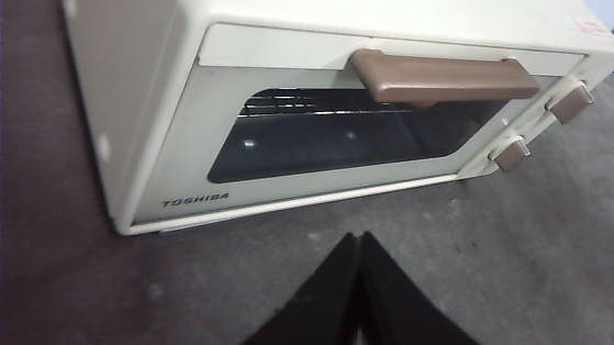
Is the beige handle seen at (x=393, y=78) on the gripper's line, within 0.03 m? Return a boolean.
true
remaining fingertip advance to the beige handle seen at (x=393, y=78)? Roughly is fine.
Close to 13 cm.
